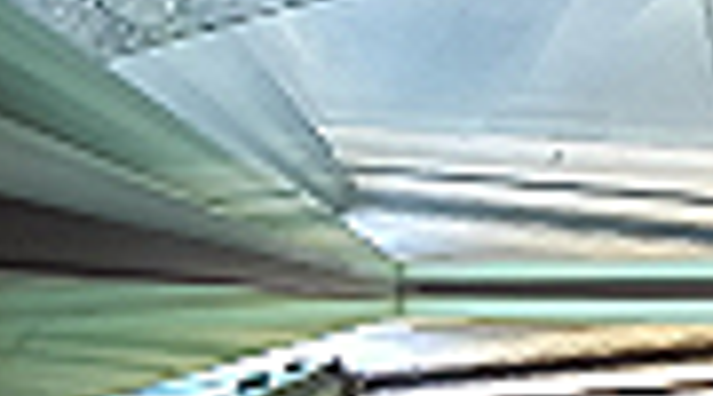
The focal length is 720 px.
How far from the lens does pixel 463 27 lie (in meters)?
1.093

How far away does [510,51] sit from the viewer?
1075 mm

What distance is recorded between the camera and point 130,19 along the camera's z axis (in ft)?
3.904

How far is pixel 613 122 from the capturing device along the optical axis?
41.00 inches

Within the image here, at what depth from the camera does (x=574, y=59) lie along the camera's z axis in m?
1.051

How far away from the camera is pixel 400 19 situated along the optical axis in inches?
43.93

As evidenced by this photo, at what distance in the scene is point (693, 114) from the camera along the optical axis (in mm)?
1014

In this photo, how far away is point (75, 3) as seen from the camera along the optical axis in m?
1.191
